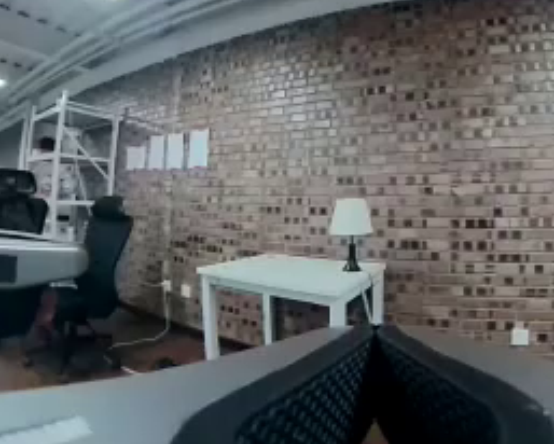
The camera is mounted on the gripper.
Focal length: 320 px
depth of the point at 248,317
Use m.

approximately 2.35 meters

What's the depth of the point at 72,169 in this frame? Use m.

approximately 3.18 meters

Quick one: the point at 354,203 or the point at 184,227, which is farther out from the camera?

the point at 184,227

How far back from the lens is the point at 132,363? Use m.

approximately 2.22 meters

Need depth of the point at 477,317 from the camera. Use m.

approximately 1.48 meters

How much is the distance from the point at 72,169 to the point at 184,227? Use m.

approximately 1.49 meters

